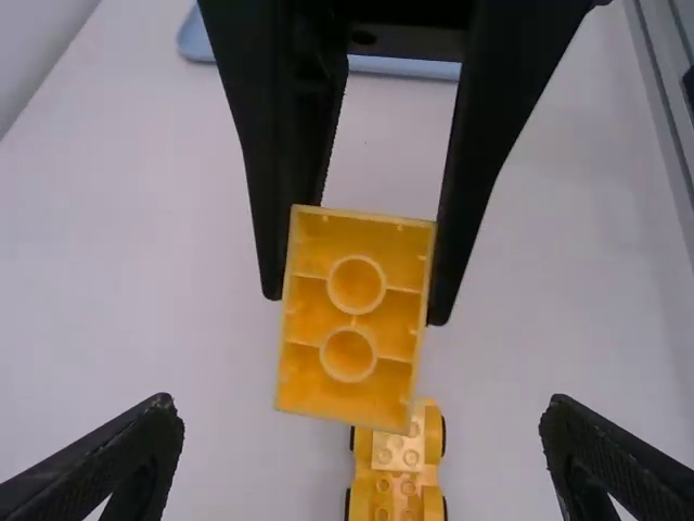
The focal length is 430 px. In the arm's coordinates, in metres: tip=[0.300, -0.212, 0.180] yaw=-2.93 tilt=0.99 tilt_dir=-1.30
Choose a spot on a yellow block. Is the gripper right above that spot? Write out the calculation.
Yellow block: pixel (356, 314)
Spot straight below the gripper: (358, 418)
Error right in the image ≈ 0.001 m
Error up in the image ≈ 0.019 m
Image right, in the arm's axes = (cos(yaw), sin(yaw)) = (cos(-2.93), sin(-2.93)) = (-0.978, -0.210)
Image up, in the arm's axes = (-sin(yaw), cos(yaw)) = (0.210, -0.978)
Move = error right × image right + error up × image up = 0.001 × (-0.978, -0.210) + 0.019 × (0.210, -0.978) = (0.003, -0.019) m
New position = tip + move = (0.300, -0.212) + (0.003, -0.019) = (0.303, -0.231) m
Distance to move = √(0.003² + (-0.019)²) = 0.019 m
Lined up (within 0.02 m)? 0.019 < 0.02, so yes
